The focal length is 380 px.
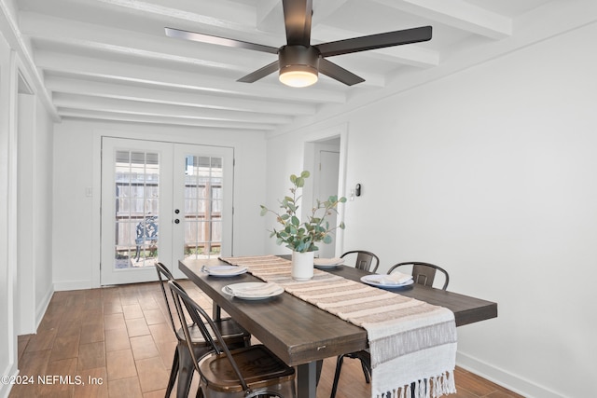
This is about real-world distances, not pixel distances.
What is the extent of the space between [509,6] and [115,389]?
138 inches

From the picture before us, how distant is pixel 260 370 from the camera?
1710mm

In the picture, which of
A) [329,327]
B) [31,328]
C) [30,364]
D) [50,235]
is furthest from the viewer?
[50,235]

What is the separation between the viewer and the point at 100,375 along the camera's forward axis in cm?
268

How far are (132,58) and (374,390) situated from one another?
3.03 meters

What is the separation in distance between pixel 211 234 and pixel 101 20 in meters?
3.88

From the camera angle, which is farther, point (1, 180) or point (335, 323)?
point (1, 180)

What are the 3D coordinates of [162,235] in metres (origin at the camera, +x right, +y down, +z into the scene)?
(-1.99, 0.53, 5.59)

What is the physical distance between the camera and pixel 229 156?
6.05m

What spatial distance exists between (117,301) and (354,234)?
2.93 meters

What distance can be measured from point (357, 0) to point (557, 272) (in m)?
2.05

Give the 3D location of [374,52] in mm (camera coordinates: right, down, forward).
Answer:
(552, -1062, 2764)

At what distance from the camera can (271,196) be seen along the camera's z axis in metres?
6.09

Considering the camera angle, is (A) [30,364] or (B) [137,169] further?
(B) [137,169]

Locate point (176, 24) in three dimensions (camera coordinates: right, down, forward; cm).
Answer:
(-80, -114, 249)

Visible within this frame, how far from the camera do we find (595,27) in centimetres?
214

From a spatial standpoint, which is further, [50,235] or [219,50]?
[50,235]

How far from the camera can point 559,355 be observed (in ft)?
7.54

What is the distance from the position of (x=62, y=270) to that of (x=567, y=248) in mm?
5530

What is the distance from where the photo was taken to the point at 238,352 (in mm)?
1885

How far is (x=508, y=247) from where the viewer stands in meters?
2.57

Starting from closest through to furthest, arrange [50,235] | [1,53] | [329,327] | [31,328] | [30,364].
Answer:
[329,327] → [1,53] → [30,364] → [31,328] → [50,235]

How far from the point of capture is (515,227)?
2529 mm
